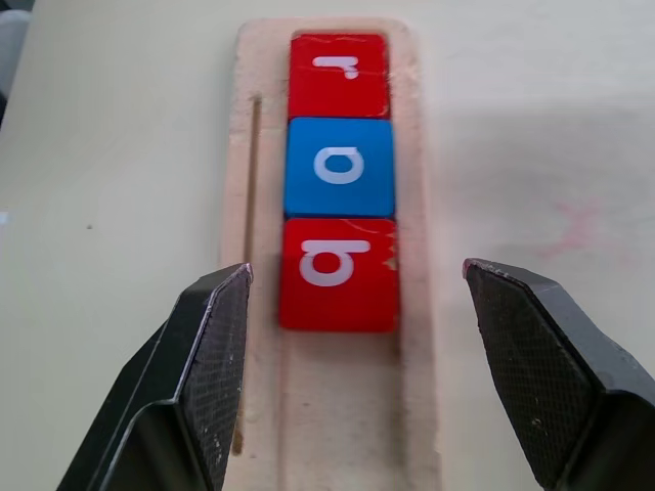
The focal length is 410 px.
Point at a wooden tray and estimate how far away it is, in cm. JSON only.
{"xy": [338, 416], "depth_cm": 11.0}
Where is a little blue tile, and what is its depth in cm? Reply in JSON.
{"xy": [340, 159], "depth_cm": 12.6}
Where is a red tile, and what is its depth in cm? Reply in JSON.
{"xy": [338, 77], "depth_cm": 13.4}
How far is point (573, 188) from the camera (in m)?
0.13
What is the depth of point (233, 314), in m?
0.09
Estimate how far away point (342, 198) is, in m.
0.12
